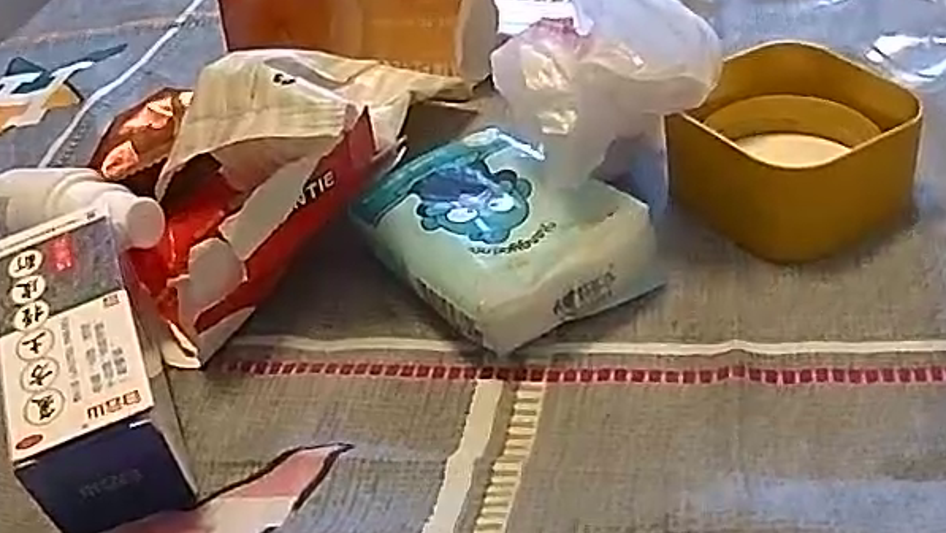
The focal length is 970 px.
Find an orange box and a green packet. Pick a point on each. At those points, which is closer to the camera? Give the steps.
Orange box: pixel (420, 13), depth ≈ 33.8 cm
Green packet: pixel (509, 257), depth ≈ 24.0 cm
Compare the depths: 24.0 < 33.8
Answer: green packet
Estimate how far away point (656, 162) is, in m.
0.295
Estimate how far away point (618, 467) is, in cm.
20.5
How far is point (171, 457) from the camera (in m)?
0.202
